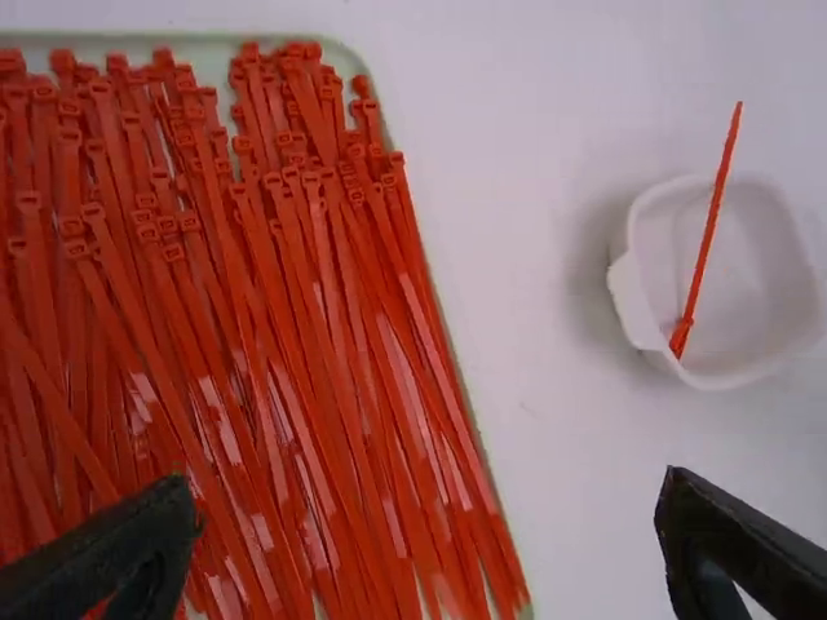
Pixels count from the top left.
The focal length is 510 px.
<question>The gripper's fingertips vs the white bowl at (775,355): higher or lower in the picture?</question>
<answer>Lower.</answer>
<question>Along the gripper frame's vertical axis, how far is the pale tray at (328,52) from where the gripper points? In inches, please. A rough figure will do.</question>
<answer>Up: 3 inches.</answer>
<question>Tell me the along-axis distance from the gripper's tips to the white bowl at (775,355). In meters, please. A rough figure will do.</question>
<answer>About 0.24 meters.</answer>
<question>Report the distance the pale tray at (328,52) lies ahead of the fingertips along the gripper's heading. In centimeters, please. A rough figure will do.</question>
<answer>About 27 centimeters.</answer>
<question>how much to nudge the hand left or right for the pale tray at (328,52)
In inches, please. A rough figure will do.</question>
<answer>Left: 2 inches.</answer>
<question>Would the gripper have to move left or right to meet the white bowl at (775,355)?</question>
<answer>Right.</answer>
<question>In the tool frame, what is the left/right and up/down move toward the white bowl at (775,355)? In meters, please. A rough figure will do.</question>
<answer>Right: 0.25 meters, down: 0.11 meters.</answer>
